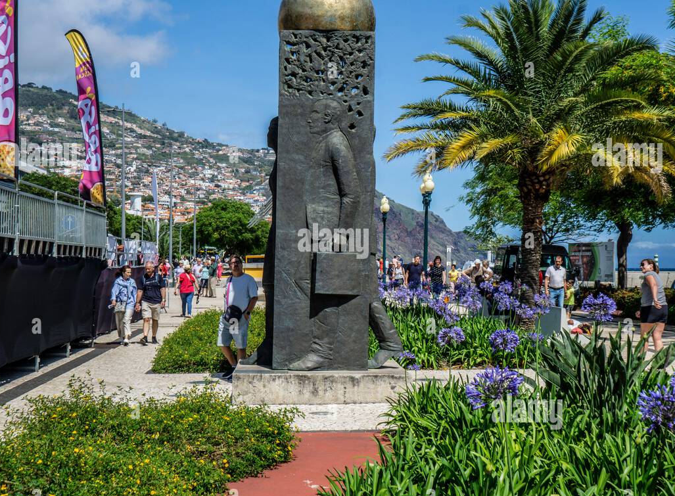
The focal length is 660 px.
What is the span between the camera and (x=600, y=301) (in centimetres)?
617

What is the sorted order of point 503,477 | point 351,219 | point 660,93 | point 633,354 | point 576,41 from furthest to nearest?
1. point 660,93
2. point 576,41
3. point 351,219
4. point 633,354
5. point 503,477

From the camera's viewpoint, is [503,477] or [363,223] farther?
[363,223]

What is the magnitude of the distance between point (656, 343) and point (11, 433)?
33.1ft

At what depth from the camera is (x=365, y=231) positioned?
7659mm

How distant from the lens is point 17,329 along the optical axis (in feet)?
32.3

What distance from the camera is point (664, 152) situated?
17.2 meters

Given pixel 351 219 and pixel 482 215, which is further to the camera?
pixel 482 215

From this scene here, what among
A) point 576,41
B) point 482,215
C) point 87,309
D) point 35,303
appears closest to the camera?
point 35,303

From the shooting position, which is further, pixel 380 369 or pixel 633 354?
pixel 380 369

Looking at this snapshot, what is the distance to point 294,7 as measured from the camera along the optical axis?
7.70 meters

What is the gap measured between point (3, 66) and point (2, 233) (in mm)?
2998

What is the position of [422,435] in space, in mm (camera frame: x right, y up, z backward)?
(670, -1467, -5103)

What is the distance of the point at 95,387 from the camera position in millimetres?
8961

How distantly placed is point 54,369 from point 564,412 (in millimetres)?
8625

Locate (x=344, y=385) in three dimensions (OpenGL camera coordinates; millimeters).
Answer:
(82, -1554, -7382)

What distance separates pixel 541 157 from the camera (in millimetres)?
15344

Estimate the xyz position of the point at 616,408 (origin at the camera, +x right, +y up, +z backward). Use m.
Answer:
(2.16, -1.24, -5.06)

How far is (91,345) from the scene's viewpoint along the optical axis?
13.6m

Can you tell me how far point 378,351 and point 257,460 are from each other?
122 inches

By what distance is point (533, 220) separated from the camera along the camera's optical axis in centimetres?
1673

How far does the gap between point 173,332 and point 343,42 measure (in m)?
7.87

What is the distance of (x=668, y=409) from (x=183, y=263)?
20623 mm
